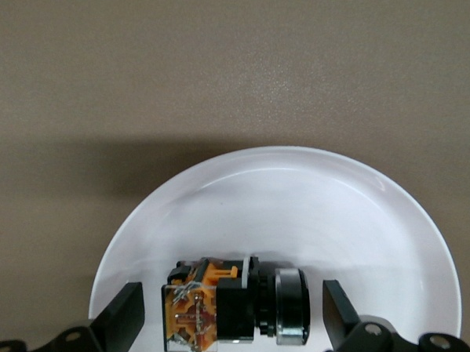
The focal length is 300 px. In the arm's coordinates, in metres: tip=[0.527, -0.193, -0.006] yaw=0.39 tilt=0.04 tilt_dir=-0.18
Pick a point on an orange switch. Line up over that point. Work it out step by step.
Orange switch: pixel (236, 308)
Spot straight below the gripper: (232, 286)
Error right in the picture ≈ 0.002 m
Error up in the picture ≈ 0.004 m
Picture right, in the arm's axes = (cos(yaw), sin(yaw)) = (cos(0.39), sin(0.39)) = (0.925, 0.380)
Picture up, in the arm's axes = (-sin(yaw), cos(yaw)) = (-0.380, 0.925)
Move = error right × picture right + error up × picture up = 0.002 × (0.925, 0.380) + 0.004 × (-0.380, 0.925) = (0.000, 0.004) m
Target = tip + move = (0.527, -0.193) + (0.000, 0.004) = (0.527, -0.189) m
Length of the move = √(0.000² + 0.004²) = 0.004 m
Lined up before moving (within 0.02 m)? 0.004 < 0.02, so yes
